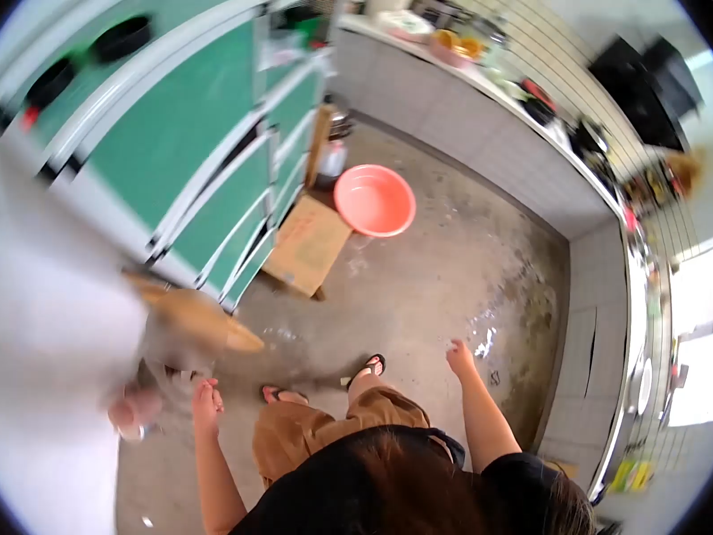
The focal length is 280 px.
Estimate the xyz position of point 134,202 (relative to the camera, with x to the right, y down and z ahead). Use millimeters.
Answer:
(-338, -99, 309)

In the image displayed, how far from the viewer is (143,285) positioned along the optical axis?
34.16 inches

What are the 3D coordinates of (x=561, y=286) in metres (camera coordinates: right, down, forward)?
(1.572, 0.150, 1.663)

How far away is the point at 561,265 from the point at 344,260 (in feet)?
5.59

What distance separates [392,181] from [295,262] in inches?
25.39

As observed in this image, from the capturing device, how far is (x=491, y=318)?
1552 mm

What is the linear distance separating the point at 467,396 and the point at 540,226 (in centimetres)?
180.3

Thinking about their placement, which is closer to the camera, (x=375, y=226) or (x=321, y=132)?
(x=321, y=132)

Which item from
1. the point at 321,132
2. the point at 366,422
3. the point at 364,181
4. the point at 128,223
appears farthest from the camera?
the point at 364,181

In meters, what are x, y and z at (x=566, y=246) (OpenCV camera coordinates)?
(1.700, -0.167, 1.737)

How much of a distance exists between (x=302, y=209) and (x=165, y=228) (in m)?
0.93

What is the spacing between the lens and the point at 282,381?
1.19 m

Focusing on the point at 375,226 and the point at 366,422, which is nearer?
the point at 366,422

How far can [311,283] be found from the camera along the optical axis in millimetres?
1249

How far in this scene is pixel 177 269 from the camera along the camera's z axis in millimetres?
561

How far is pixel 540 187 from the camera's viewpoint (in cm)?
138.3

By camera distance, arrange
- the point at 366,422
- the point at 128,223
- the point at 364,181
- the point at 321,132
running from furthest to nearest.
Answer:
the point at 364,181 > the point at 321,132 > the point at 366,422 > the point at 128,223

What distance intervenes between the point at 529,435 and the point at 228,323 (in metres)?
1.99

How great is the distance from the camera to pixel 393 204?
1.38 m

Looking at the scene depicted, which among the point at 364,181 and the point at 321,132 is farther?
the point at 364,181

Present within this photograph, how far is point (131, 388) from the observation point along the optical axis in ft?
2.44

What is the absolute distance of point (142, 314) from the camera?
0.85 metres

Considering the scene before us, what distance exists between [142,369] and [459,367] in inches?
47.48
